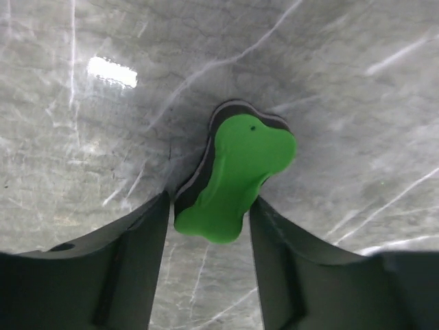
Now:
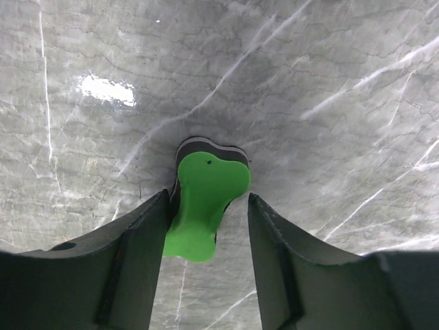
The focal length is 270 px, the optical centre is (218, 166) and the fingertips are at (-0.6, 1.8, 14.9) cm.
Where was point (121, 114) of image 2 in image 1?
[160, 52]
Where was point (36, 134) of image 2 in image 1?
[57, 70]
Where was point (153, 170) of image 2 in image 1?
[187, 126]
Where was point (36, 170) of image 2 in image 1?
[54, 117]
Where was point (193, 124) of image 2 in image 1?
[242, 71]
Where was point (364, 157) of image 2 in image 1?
[428, 127]
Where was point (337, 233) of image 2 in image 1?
[379, 215]
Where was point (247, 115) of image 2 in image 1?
[306, 63]
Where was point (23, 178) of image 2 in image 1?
[38, 125]
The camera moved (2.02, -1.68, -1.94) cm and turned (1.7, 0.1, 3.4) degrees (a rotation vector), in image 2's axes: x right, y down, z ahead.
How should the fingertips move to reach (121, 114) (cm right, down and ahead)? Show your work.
Same point in image 1: (160, 52)
Lens distortion: small
Without the rotation = (160, 52) rotated by (-1.7, -0.1, -3.4) degrees = (154, 65)
Shift in y = 65 − 114 = -49 px
Pixels from centre = 65 − 166 = -101 px
Depth = (focal length × move down − pixels from centre × move ahead) / shift = (270 × (-1.68) − (-101) × (-1.94)) / (-49) = (-453.6 − 195.94) / (-49) = -649.54 / (-49) = 13.3 cm
Right of the camera = (x − centre x) × depth / focal length = (121 − 218) × 13.3 / 270 = -4.8 cm
Down from the camera = (y − centre y) × depth / focal length = (114 − 166) × 13.3 / 270 = -2.6 cm
Offset = (right, down, depth) − fingertips = (-4.8, -2.6, 13.3) − (-0.6, 1.8, 14.9) = (-4.2, -4.4, -1.6) cm
Between the fingers? no
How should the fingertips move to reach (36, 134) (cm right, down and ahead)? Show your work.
Same point in image 1: (57, 70)
Lens distortion: small
Without the rotation = (57, 70) rotated by (-1.7, -0.1, -3.4) degrees = (53, 88)
Shift in y = 88 − 134 = -46 px
Pixels from centre = 88 − 166 = -78 px
Depth = (focal length × move down − pixels from centre × move ahead) / shift = (270 × (-1.68) − (-78) × (-1.94)) / (-46) = (-453.6 − 151.32) / (-46) = -604.92 / (-46) = 13.2 cm
Right of the camera = (x − centre x) × depth / focal length = (36 − 218) × 13.2 / 270 = -8.9 cm
Down from the camera = (y − centre y) × depth / focal length = (134 − 166) × 13.2 / 270 = -1.6 cm
Offset = (right, down, depth) − fingertips = (-8.9, -1.6, 13.2) − (-0.6, 1.8, 14.9) = (-8.3, -3.4, -1.7) cm
Between the fingers? no
